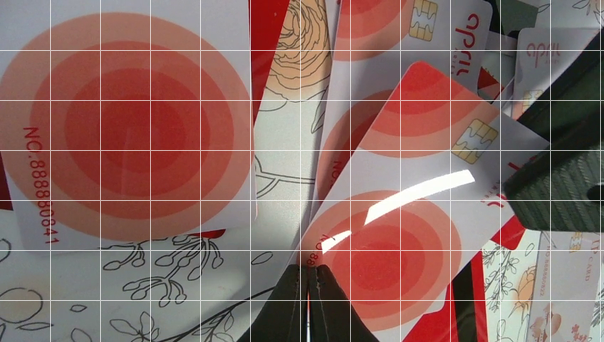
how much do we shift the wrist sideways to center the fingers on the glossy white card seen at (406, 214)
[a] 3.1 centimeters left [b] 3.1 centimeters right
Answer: b
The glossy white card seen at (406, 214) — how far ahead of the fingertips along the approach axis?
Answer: 1.3 centimeters.
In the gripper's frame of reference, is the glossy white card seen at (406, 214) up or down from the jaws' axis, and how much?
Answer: 1.7 centimeters up.
